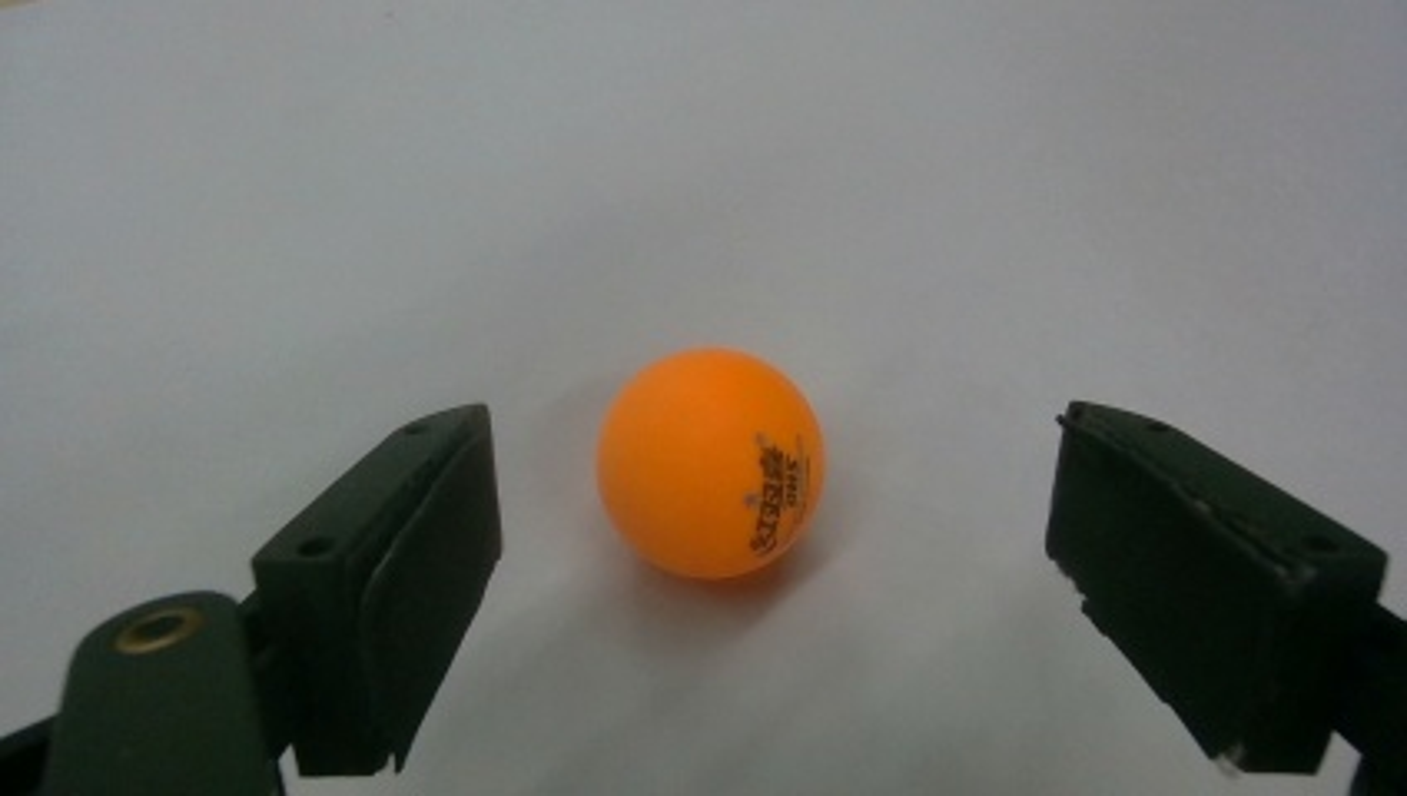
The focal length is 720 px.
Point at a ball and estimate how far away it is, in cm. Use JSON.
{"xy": [715, 459], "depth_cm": 11.0}
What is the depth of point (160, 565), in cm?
12.9
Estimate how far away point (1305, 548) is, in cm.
6.2
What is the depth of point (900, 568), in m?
0.143
